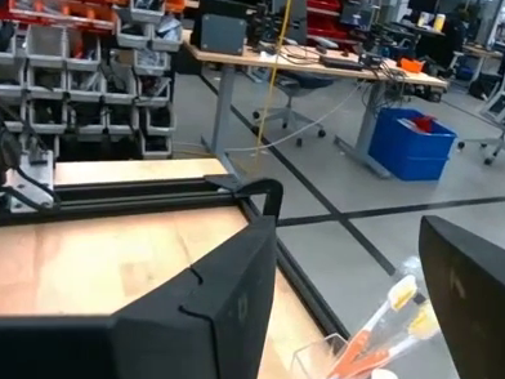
In the wrist camera image, pointing straight at the toothbrush located at [403, 289] requires the gripper to move down.
The picture puts the toothbrush located at [403, 289] at a depth of 339 mm.
The side-to-side move that centers the gripper on the toothbrush located at [403, 289] is 68 mm to the right.
